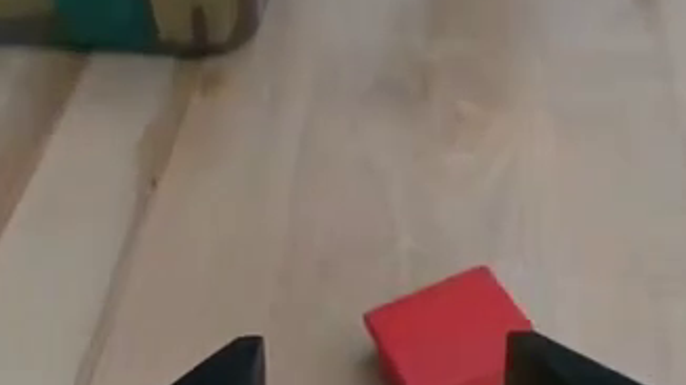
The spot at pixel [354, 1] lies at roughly 13 inches from the camera.
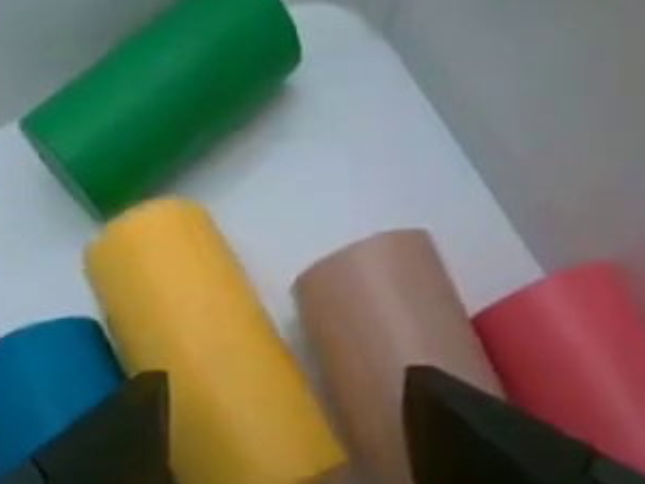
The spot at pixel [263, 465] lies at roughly 5 inches from the camera.
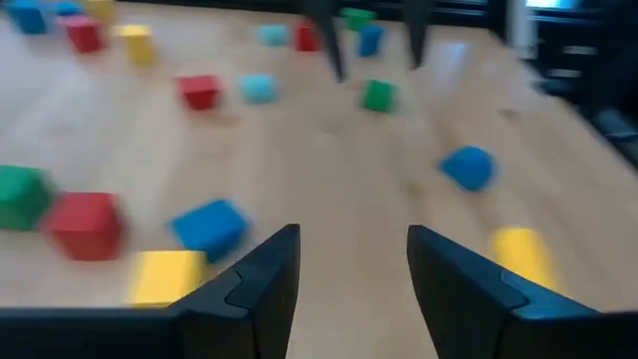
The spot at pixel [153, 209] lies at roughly 9 inches from the camera.
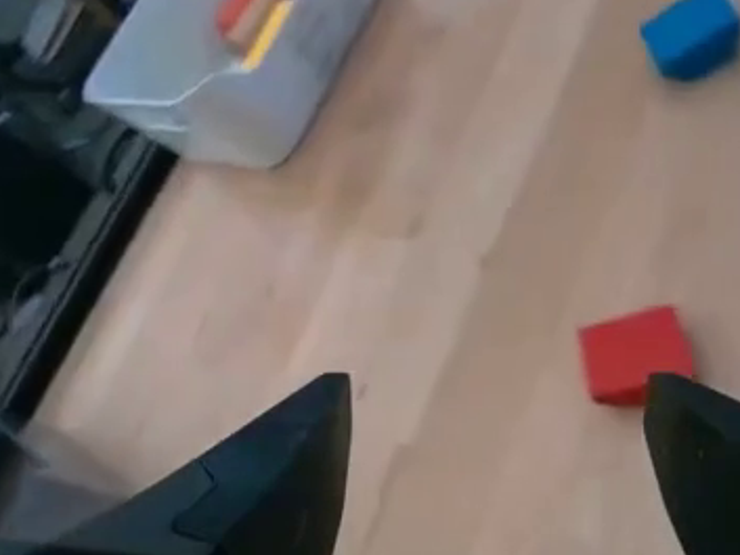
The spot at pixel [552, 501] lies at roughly 10 inches from the camera.
